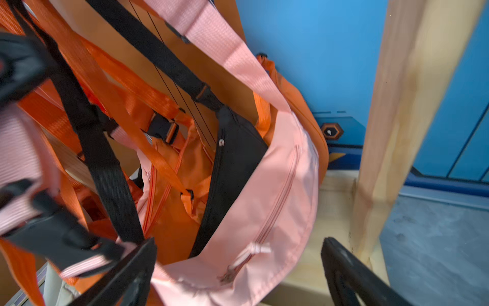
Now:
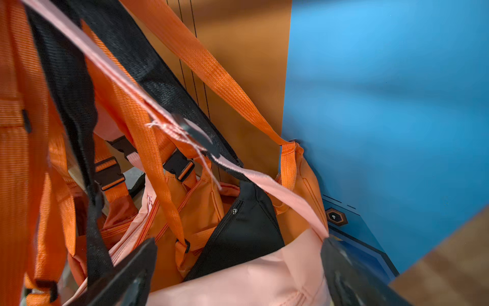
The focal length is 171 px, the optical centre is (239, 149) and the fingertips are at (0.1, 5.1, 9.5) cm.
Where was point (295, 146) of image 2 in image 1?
[261, 59]
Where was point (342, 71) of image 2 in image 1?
out of view
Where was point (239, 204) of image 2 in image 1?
[222, 133]
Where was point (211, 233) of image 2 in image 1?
[211, 176]
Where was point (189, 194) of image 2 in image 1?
[181, 154]
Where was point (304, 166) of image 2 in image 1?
[282, 81]
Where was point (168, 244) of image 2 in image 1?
[176, 202]
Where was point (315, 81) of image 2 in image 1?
out of view
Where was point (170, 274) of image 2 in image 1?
[183, 223]
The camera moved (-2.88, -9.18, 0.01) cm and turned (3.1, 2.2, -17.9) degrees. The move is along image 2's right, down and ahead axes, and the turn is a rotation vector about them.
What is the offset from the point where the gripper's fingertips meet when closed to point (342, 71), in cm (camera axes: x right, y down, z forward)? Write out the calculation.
In image 1: out of view, so can't triangulate
Depth by eye ≈ 23.8 cm
Right of the camera ≈ 14.4 cm
Down from the camera ≈ -10.1 cm
Offset = (right, down, depth) − fingertips = (14.4, -10.1, 23.8) − (0.1, 5.1, 9.5) = (14.3, -15.2, 14.3) cm
Is that point where the fingertips would close? no
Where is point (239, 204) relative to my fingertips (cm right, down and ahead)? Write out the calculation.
In image 1: (222, 133)
Lens distortion: small, but non-square pixels can throw off triangulation
Depth by eye ≈ 28.0 cm
Right of the camera ≈ 0.0 cm
Down from the camera ≈ 8.4 cm
Offset = (right, down, depth) − fingertips = (0.0, 8.4, 28.0) − (0.1, 5.1, 9.5) = (-0.1, 3.3, 18.5) cm
Is that point where the fingertips would close? no
